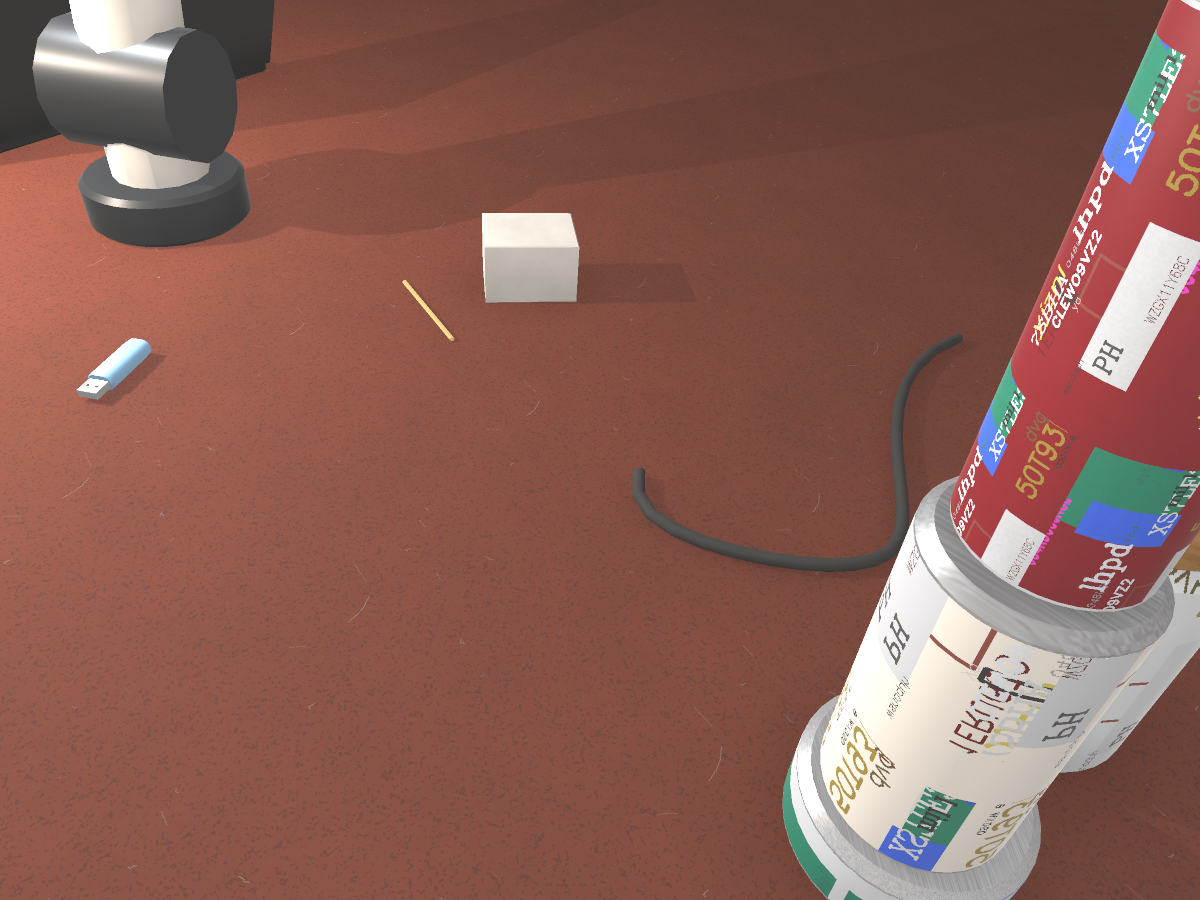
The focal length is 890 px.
Question: Is it the case that the box seen at [529, 257] lies farther from the camera than point [1106, 716]?
(A) No
(B) Yes
Answer: (B)

Question: does the plug seen at [115, 369] sit closer to the lens than point [1072, 559] does
(A) Yes
(B) No
Answer: (B)

Question: Is point [921, 747] farther from the camera than point [1081, 471]?
(A) Yes
(B) No
Answer: (A)

Question: what's the real distance point [816, 755] to the box seen at [529, 257]
(A) 38.0 centimeters
(B) 255.3 centimeters
(C) 135.3 centimeters
(D) 71.7 centimeters
Answer: (A)

Question: Along the viewing direction, how far away is point [816, 755]?
(A) 95.8 centimeters
(B) 55.3 centimeters
(C) 31.9 centimeters
Answer: (C)

Question: am i right that point [829, 251] is further from camera than point [388, 605]
(A) No
(B) Yes
Answer: (B)

